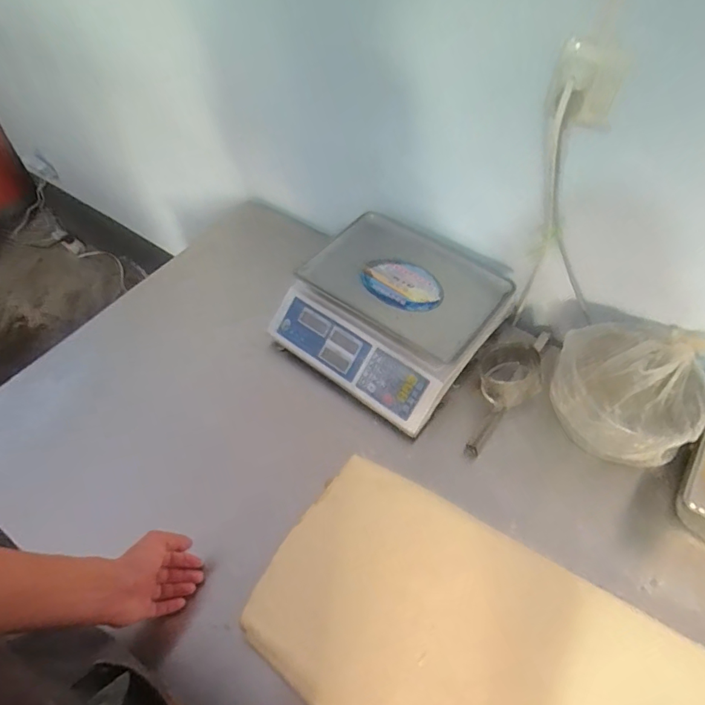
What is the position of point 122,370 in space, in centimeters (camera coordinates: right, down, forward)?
(-47.7, 3.7, 98.7)

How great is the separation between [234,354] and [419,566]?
553mm

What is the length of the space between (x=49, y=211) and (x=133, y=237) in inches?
23.63

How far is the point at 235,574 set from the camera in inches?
30.22

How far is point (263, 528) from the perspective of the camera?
2.705 feet

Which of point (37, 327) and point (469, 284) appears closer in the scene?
point (469, 284)

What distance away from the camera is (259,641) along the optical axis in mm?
623

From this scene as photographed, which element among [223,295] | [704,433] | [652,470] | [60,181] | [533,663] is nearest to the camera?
[533,663]

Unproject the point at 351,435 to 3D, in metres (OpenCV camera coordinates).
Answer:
(-0.002, 0.145, 0.837)

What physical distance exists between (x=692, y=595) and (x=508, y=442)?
0.33 m

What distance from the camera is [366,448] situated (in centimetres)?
81.6

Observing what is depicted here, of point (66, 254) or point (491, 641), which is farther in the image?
point (66, 254)

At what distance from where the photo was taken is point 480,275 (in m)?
0.86

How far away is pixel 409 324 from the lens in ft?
2.71

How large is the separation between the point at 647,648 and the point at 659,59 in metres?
0.75

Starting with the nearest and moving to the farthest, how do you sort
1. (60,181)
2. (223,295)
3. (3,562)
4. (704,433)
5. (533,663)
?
1. (3,562)
2. (533,663)
3. (704,433)
4. (223,295)
5. (60,181)

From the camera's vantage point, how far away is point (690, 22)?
561 mm

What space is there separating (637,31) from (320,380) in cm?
67.3

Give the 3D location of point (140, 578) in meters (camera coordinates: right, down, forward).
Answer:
(-0.250, 0.267, 0.562)

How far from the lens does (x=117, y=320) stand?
1.00 meters

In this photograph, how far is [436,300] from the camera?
0.86 meters

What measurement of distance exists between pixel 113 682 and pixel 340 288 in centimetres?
65.3

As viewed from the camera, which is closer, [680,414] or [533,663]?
[533,663]
